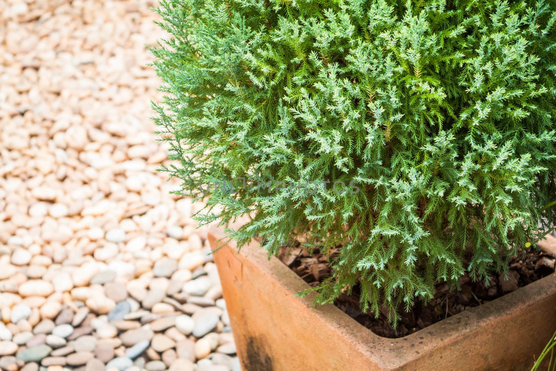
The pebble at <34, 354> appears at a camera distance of 918 millimetres.
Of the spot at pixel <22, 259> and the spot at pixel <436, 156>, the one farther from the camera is the spot at pixel <22, 259>.
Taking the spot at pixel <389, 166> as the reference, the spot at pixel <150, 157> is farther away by 581 millimetres.
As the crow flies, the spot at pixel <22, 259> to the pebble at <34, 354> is 182 millimetres.
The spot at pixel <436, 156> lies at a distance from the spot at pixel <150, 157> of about 681 millimetres.
